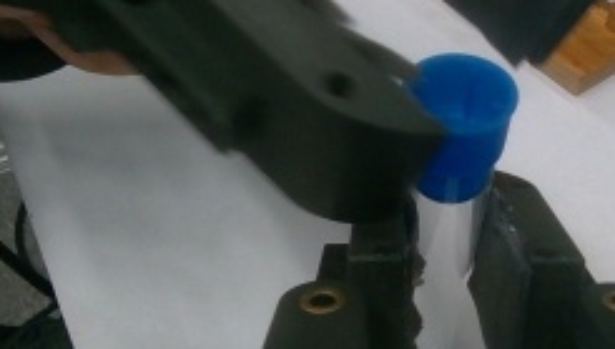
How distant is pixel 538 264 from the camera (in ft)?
0.227

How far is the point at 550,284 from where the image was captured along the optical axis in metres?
0.069

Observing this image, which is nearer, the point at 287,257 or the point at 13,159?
the point at 287,257

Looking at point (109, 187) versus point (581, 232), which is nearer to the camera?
point (581, 232)

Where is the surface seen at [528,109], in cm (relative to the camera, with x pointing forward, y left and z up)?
(28.6, -12.1, 3.6)

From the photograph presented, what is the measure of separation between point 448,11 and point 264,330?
0.784ft

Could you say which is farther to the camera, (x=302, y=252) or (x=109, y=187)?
(x=109, y=187)

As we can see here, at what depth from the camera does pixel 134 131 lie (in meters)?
0.313

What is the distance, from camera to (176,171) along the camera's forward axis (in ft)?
0.951

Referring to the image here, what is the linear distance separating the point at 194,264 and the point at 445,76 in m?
0.204

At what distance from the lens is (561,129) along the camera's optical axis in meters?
0.275

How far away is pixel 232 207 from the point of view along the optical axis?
270 mm

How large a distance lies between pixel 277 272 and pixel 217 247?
0.105 feet

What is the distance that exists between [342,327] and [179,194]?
224mm

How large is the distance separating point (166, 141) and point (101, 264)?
75 mm

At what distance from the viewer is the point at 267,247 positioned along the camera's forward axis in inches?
9.95

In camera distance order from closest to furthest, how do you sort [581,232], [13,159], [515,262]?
[515,262], [581,232], [13,159]

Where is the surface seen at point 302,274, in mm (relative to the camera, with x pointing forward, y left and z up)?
(241, 1, -44)

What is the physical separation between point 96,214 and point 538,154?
220mm

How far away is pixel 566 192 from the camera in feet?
0.817

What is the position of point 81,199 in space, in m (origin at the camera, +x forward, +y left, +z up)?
(0.286, 0.109, -0.013)

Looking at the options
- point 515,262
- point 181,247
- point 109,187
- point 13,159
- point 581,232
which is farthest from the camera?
point 13,159

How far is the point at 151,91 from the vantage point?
0.332 m
